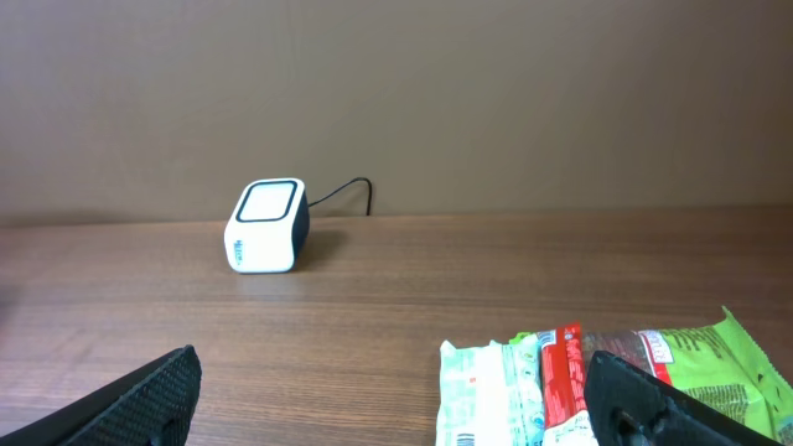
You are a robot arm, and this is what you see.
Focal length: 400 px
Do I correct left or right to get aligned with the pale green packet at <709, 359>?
right
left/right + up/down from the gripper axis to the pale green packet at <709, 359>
214mm right; 126mm down
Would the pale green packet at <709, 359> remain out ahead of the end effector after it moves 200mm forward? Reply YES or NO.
NO
